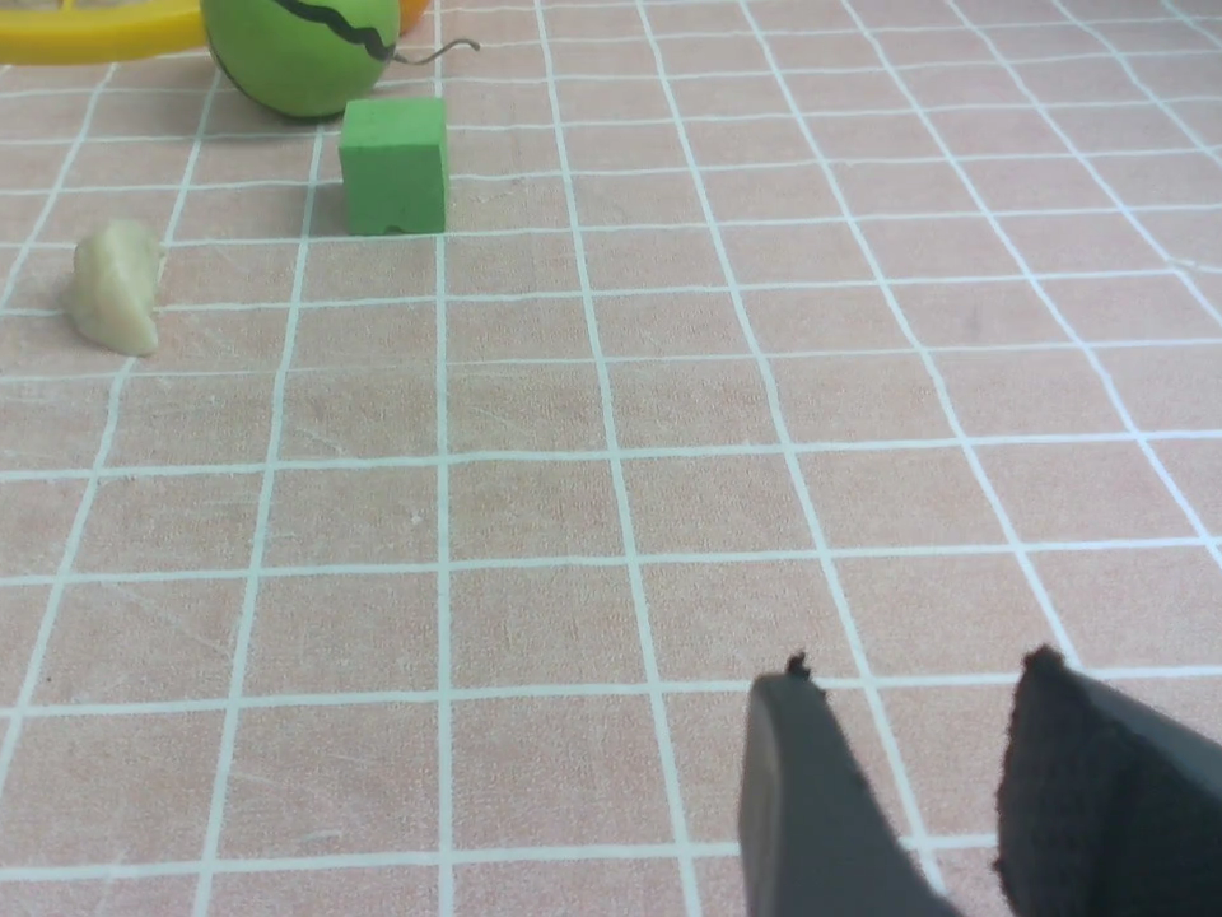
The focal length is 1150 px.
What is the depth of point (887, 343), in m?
0.350
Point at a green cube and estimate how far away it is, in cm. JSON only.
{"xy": [393, 129], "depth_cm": 38.9}
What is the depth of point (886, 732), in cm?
25.1
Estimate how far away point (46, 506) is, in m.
0.312
